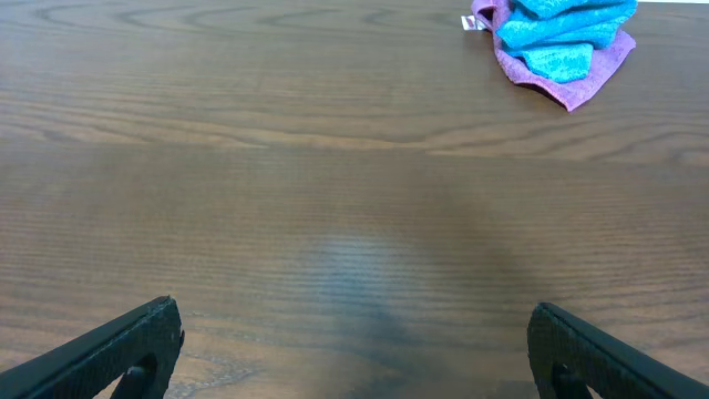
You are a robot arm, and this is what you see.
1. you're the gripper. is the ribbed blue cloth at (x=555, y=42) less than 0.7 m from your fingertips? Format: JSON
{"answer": true}
